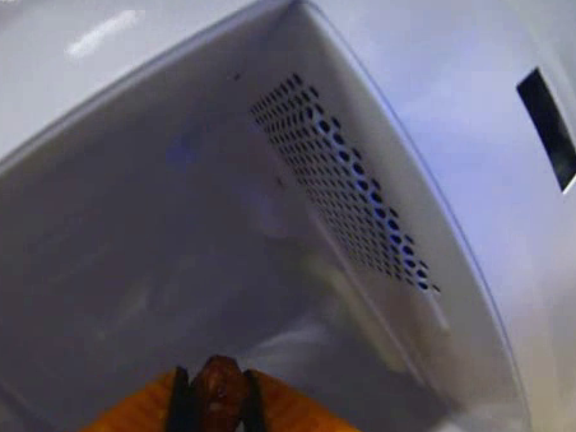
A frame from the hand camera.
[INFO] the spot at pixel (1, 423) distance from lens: 24.0 cm
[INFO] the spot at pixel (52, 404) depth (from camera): 26.2 cm
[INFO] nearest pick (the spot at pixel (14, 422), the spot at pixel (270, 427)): The spot at pixel (270, 427)
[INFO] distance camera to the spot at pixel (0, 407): 24.5 cm
